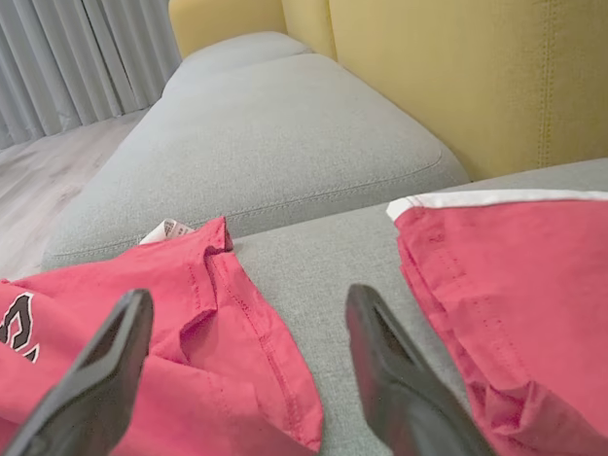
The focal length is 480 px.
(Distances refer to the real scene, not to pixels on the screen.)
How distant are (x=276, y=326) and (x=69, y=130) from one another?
3.724 m

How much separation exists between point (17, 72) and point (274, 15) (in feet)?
6.599

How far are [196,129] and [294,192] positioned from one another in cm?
32.1

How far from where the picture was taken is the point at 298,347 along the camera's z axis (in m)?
0.237

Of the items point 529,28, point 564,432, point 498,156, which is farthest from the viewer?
point 498,156

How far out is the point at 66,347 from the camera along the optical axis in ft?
0.811

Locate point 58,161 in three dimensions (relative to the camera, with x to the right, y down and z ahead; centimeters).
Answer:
(-137.2, -37.5, 257.7)

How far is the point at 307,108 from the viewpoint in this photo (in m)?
0.801

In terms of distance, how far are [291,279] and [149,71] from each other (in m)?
3.500

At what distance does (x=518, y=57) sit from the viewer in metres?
0.542

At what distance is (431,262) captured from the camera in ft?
0.752

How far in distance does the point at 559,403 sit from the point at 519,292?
0.193 ft

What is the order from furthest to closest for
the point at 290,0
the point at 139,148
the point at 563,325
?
the point at 290,0 > the point at 139,148 > the point at 563,325

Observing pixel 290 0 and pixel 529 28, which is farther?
pixel 290 0

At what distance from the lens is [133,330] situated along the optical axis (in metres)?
0.089

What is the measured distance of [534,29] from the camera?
51.8cm

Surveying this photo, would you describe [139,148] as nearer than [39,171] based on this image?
Yes

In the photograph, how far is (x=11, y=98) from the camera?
10.957ft

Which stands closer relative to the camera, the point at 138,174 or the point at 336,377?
the point at 336,377

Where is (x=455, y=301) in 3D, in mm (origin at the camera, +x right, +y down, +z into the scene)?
(61, 31, 204)

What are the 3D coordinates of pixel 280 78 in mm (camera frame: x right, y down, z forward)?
(-55, -336, 1113)

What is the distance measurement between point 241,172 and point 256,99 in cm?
37.0

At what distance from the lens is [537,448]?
0.155 metres
